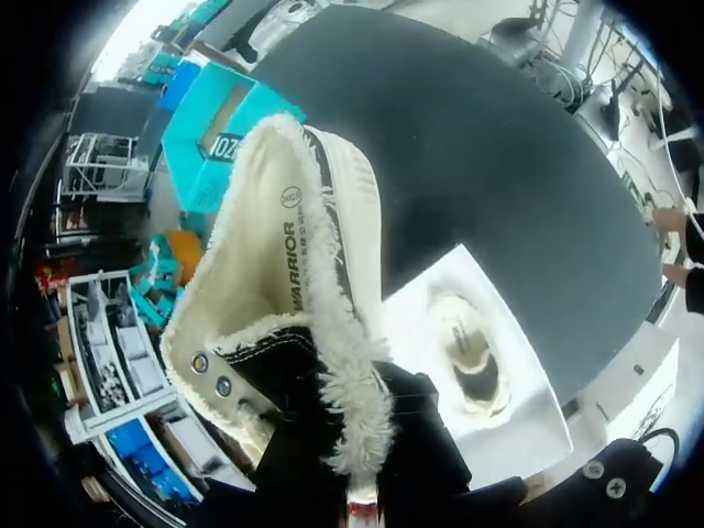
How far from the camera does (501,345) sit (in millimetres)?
315

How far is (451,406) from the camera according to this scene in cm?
34.8

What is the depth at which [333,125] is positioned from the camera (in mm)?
388

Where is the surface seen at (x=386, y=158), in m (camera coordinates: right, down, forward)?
(0.047, -0.191, 0.361)

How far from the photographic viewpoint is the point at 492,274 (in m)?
0.317

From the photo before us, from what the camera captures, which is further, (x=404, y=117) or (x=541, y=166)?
(x=404, y=117)

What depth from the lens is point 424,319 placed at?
14.19 inches

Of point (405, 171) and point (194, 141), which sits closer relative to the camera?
point (405, 171)

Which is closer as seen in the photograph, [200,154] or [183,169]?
[183,169]

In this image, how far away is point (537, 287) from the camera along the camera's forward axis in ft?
0.946

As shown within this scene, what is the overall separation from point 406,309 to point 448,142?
286 mm

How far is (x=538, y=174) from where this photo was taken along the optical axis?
26.7 centimetres

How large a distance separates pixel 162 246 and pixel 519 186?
167.4 cm

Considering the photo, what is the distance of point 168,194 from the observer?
194.9 centimetres

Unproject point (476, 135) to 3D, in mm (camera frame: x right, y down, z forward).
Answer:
(193, -222, 298)

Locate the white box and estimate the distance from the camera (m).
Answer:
(440, 286), 0.347 m

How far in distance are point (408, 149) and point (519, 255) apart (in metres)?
0.249

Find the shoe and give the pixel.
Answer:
(297,286)

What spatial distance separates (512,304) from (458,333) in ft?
0.334
